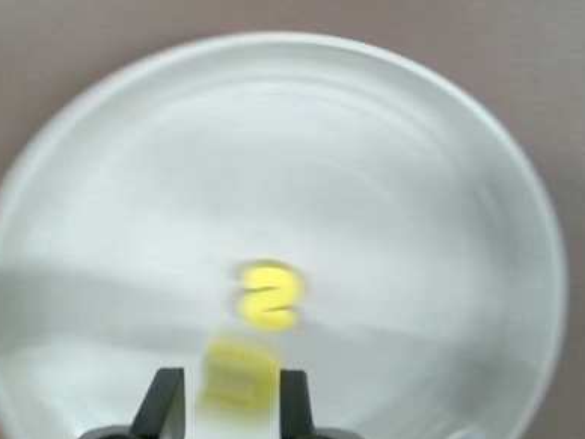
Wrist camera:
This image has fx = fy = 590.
Q1. Between the surface at (569, 263) and the yellow letter at (237, 373), which is nearer the lens? Answer in a sentence.
A1. Of the yellow letter at (237, 373) and the surface at (569, 263), the camera is closer to the yellow letter at (237, 373).

Q2. How distant is the yellow letter at (237, 373) from the surface at (21, 181)? Answer in a sentence.
A2. The estimated distance from the yellow letter at (237, 373) to the surface at (21, 181) is 9 centimetres.

Q3. How far into the scene is the beige plate at (88, 132), counting from the camera? Answer in a sentence.
A3. From where the picture was taken, the beige plate at (88, 132) is about 18 centimetres away.

Q4. Depth reading at the surface at (249, 193)? Answer in a sentence.
A4. Seen from the camera, the surface at (249, 193) lies at a depth of 20 centimetres.

